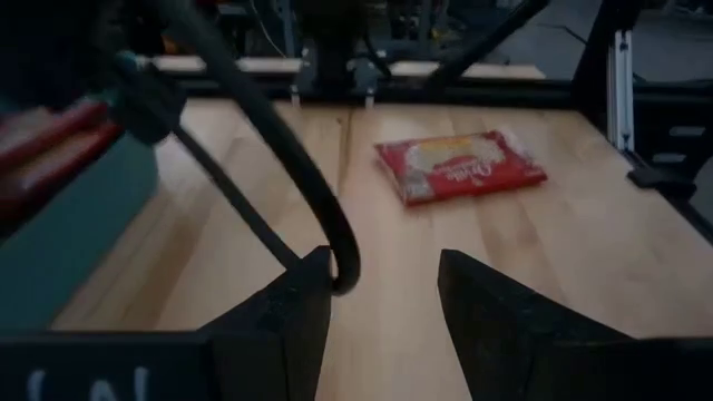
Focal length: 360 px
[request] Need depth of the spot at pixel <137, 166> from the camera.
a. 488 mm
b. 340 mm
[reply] b.
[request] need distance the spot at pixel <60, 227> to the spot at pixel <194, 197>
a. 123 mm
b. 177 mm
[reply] a.
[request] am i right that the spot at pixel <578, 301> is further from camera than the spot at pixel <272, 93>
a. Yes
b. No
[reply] b.
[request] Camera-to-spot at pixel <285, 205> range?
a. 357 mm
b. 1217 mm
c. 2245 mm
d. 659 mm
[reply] a.
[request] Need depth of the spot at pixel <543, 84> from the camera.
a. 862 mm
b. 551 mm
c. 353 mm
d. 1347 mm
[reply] b.
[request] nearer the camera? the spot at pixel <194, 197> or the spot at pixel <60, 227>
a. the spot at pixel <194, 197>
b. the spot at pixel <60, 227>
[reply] b.
